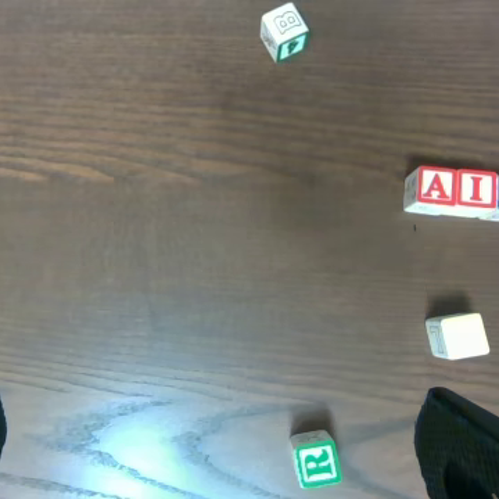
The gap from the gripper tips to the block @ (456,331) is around 0.30 m.
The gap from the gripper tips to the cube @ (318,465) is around 0.26 m.
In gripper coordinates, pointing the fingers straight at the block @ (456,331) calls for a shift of 0.18 m right and 0.13 m down.
